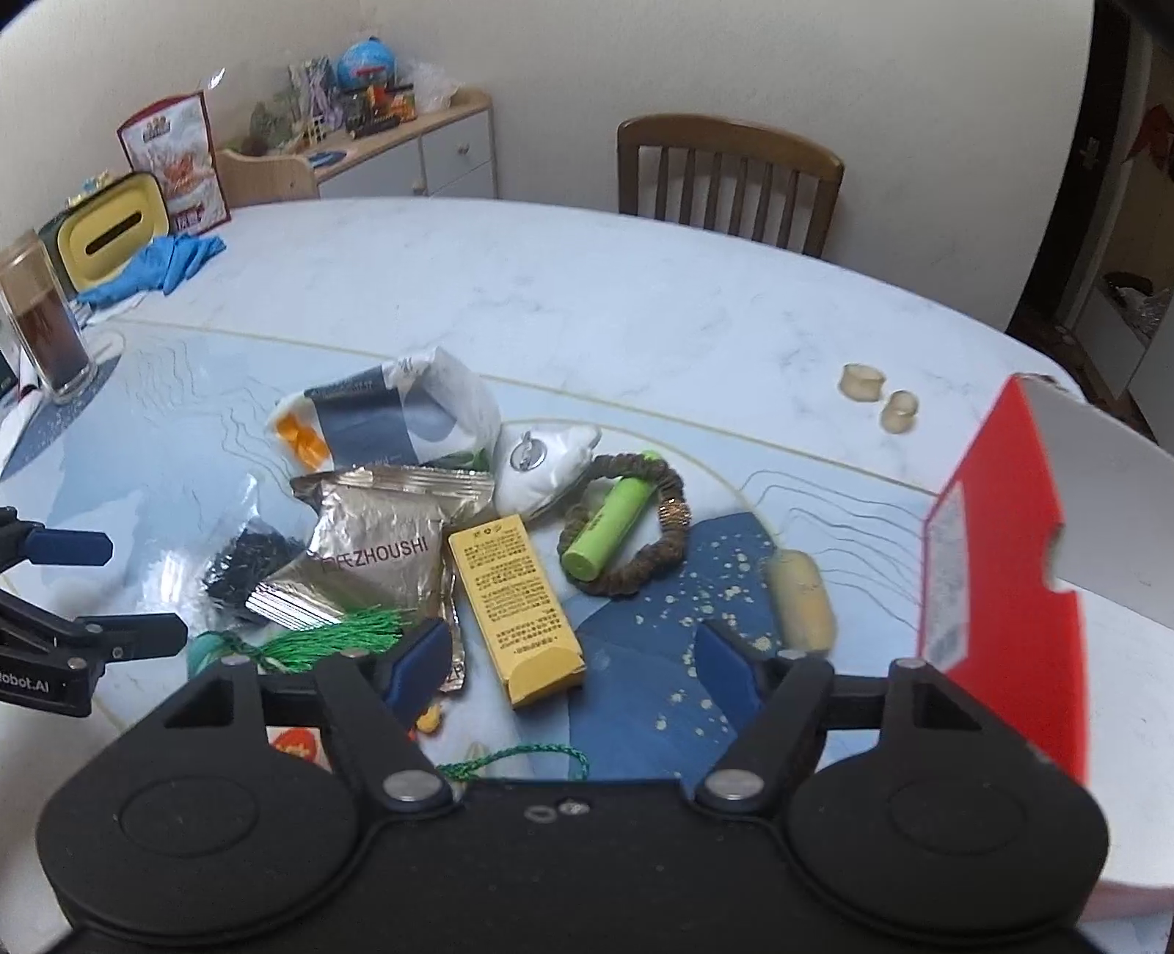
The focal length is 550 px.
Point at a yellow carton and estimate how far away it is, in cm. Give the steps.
Pixel: (514, 602)
Endpoints: (478, 624), (554, 593)
Apparent size = sqrt((554 - 478)**2 + (624 - 593)**2) = 82 px
True size ~ 3.1 cm
Distance from the camera = focal length * true size / apparent size = 550 * 3.1 / 82 = 20.8 cm
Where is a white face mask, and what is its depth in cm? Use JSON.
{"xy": [544, 463], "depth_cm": 25.3}
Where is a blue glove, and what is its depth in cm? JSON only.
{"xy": [162, 265], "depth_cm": 48.4}
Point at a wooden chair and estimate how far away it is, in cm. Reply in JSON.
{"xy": [734, 137], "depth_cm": 87.1}
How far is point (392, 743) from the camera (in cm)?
6.4
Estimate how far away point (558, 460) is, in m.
0.25
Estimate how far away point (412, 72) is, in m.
0.90
